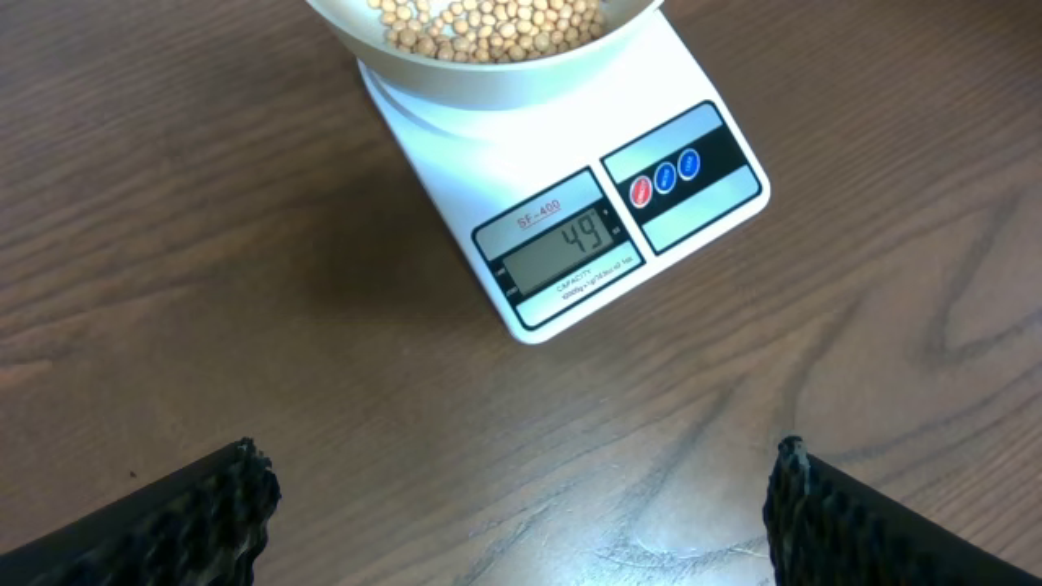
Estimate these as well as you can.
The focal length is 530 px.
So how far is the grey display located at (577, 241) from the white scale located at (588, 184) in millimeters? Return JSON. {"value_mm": 29}
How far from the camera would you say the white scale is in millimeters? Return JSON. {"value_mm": 256}
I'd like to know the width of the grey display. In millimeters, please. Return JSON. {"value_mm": 20}
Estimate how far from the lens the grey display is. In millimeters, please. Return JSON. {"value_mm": 254}
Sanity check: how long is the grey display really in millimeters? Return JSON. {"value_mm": 50}
